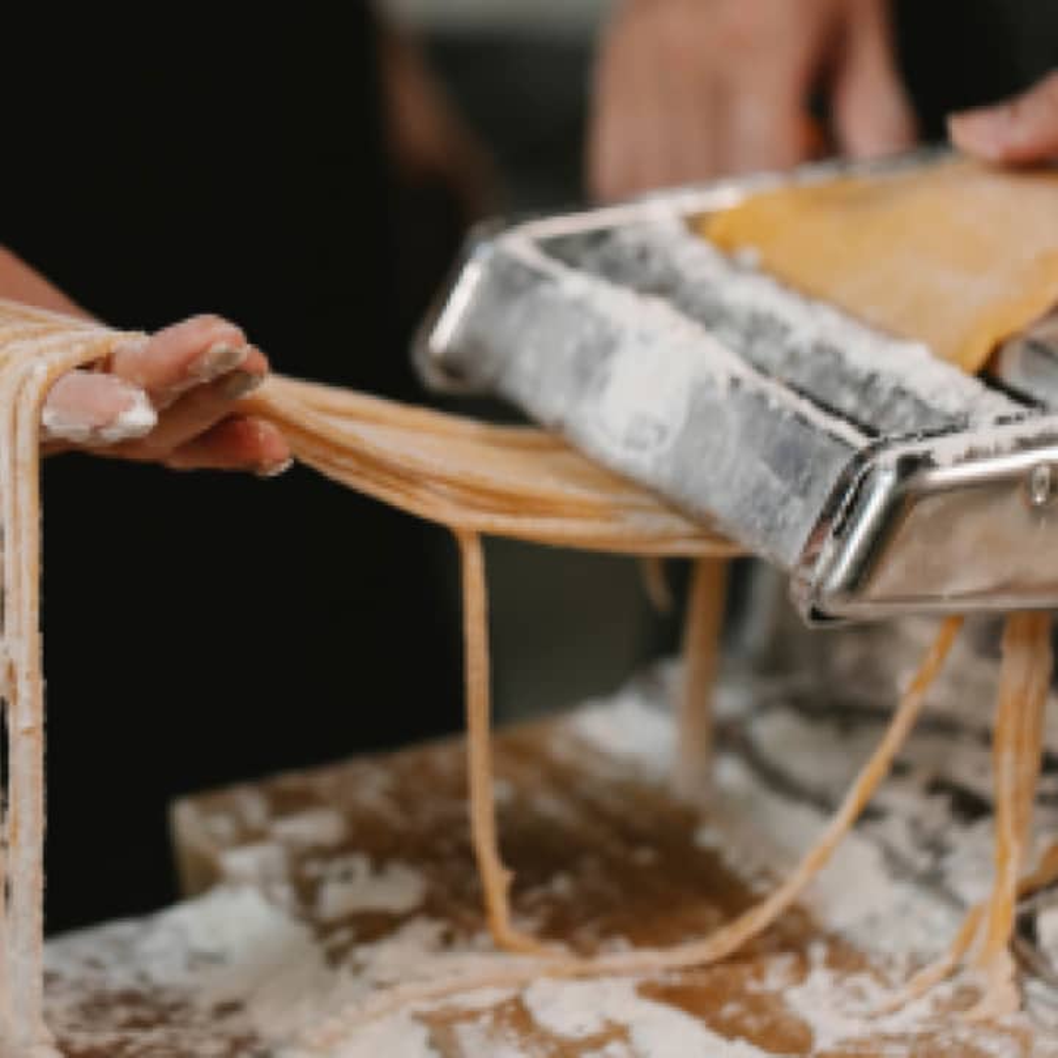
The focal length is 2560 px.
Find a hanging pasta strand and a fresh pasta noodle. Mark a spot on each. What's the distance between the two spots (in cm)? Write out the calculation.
Hanging pasta strand: at (484, 751), depth ≈ 85.8 cm
Fresh pasta noodle: at (720, 935), depth ≈ 88.0 cm
Offset in the image plane ≈ 10.4 cm
Depth offset = 88.0 - 85.8 = 2.2 cm
Total distance = sqrt(offset in the image plane^2 + depth offset^2) = sqrt(10.4^2 + 2.2^2) = 10.6 cm
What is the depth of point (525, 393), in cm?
89.6
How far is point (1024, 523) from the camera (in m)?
0.770
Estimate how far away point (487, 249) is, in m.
0.945
